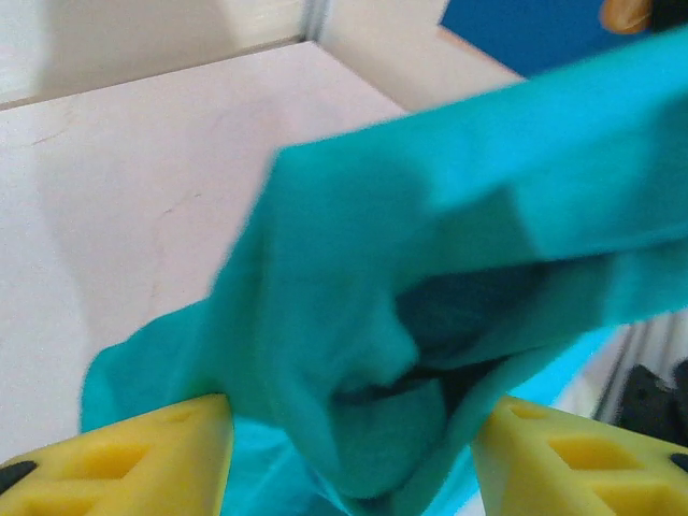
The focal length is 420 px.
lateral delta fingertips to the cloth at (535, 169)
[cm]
2.6cm right

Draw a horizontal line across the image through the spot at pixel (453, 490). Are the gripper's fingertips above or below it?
above

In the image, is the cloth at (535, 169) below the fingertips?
no

